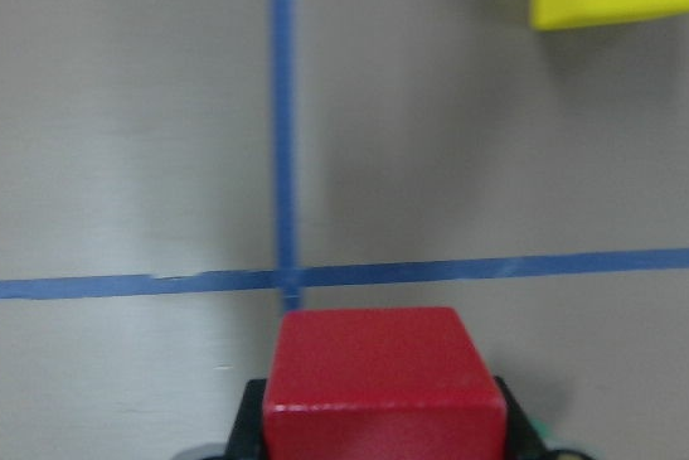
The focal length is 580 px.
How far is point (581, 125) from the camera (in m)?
0.263
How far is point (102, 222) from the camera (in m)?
0.266
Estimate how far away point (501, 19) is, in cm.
25.2
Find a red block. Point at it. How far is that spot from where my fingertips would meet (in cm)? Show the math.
Where the fingertips would meet: at (372, 409), depth ~ 16.0 cm
Red block: at (387, 405), depth ~ 12.2 cm
Ahead = object depth - fingertip depth = 12.2 - 16.0 = -3.8 cm
Right of the fingertips ~ 0.0 cm
Down from the fingertips ~ -1.5 cm
Distance = sqrt(ahead**2 + right**2 + down**2) = sqrt((-3.8)**2 + 0.0**2 + (-1.5)**2) = 4.1 cm
